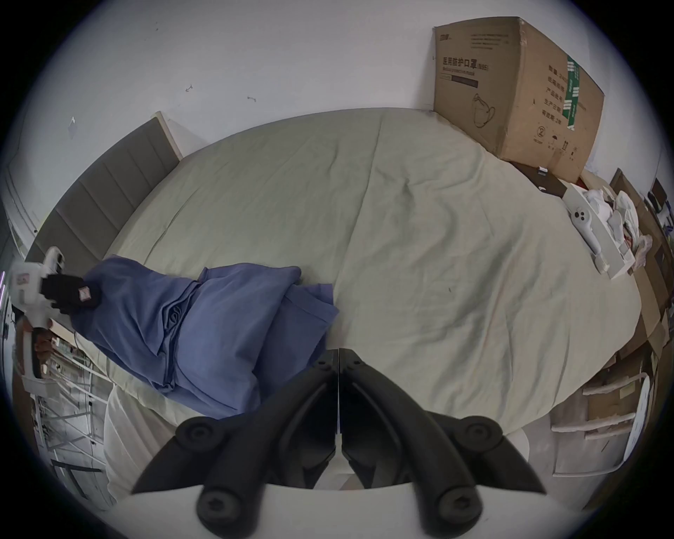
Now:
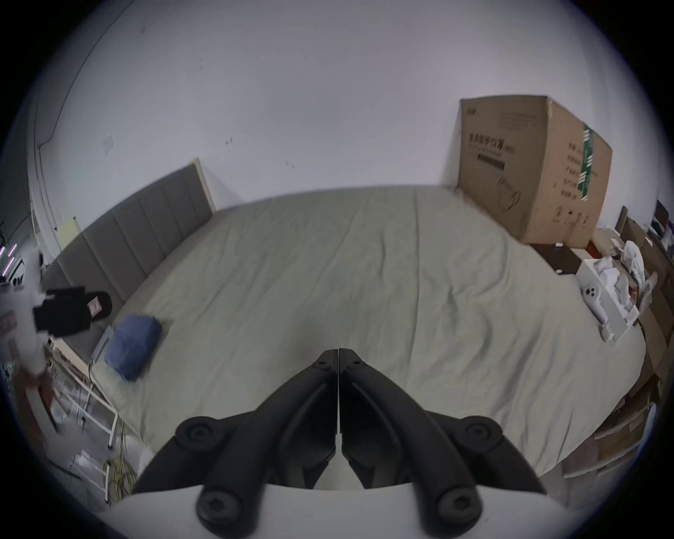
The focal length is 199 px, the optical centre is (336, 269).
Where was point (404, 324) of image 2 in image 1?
[346, 211]
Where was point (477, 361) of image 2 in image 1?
[437, 251]
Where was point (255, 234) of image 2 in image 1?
[214, 164]
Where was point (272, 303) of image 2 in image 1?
[217, 213]
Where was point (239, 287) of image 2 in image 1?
[192, 208]
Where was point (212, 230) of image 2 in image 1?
[177, 173]
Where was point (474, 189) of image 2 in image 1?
[448, 110]
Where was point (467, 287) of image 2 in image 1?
[427, 181]
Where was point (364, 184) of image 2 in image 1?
[330, 109]
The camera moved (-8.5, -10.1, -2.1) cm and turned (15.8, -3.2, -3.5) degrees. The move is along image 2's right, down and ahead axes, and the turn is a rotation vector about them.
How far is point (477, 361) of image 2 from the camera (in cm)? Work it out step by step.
Same point in image 1: (437, 251)
Lens distortion: too large to triangulate
Depth by eye ~ 25.2 cm
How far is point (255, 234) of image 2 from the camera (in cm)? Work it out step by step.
Same point in image 1: (214, 164)
Lens distortion: too large to triangulate
Depth by eye ~ 70.3 cm
